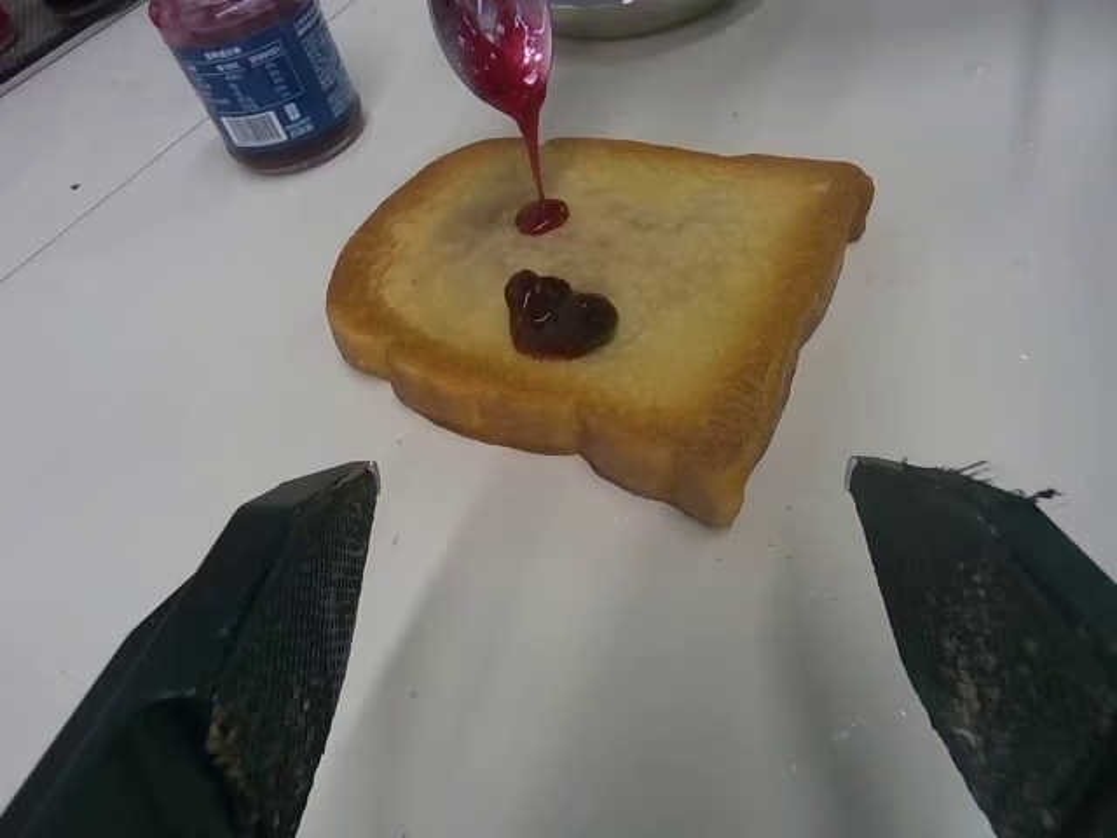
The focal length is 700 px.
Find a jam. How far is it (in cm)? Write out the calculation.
Location: (255, 70)
Edges: (199, 97), (332, 40)
Size in pixels = sqrt((332 - 199)^2 + (97 - 40)^2) = 145 px
Actual size: about 5.4 cm
Depth = focal length * actual size / size in pixels = 700 * 5.4 / 145 = 26.1 cm
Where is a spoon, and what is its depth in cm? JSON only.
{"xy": [496, 42], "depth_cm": 16.0}
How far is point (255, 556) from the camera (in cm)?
6.8
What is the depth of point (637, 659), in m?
0.141
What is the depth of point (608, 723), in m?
0.135
